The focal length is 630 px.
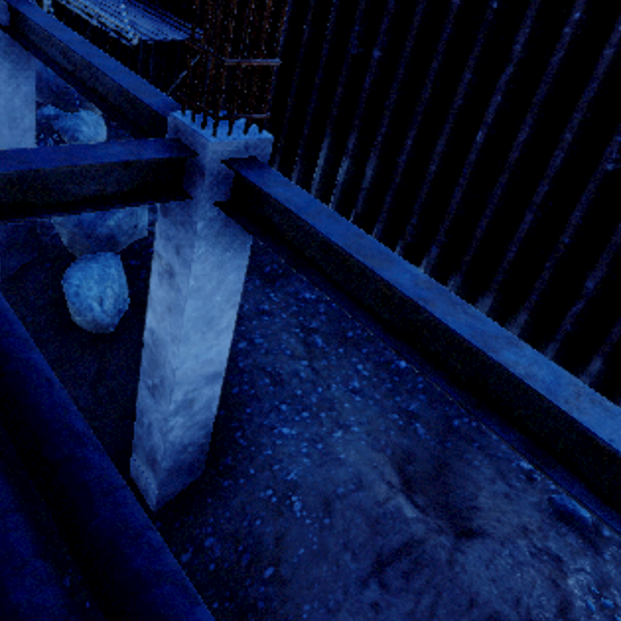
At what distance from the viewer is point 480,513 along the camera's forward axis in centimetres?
673

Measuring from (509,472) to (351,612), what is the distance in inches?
97.5

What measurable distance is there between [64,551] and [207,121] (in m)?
4.82

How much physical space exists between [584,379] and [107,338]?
240 inches

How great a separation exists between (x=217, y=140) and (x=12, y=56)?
5081 millimetres

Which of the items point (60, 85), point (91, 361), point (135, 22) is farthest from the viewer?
point (60, 85)

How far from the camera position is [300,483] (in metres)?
6.83

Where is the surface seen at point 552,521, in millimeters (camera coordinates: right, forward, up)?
(2467, 6736, -2192)

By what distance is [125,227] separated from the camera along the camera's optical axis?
9.53m

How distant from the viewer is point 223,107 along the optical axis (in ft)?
38.8

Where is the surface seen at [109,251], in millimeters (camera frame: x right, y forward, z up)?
(-3133, 9498, 898)

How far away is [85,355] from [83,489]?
3518 mm

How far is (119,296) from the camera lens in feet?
28.5

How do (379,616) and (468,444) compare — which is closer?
(379,616)

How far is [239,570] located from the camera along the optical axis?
6.53m

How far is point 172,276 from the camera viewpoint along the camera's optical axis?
17.9ft

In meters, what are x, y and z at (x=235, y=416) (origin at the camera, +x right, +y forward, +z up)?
(-0.94, 7.61, -1.31)

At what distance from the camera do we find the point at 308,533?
6491 mm

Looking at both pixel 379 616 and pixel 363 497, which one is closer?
pixel 379 616

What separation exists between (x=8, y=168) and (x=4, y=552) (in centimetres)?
284

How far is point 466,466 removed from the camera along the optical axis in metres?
7.39

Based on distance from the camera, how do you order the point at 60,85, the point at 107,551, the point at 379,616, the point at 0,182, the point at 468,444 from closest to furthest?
the point at 0,182 < the point at 107,551 < the point at 379,616 < the point at 468,444 < the point at 60,85

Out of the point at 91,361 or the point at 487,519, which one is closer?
the point at 487,519
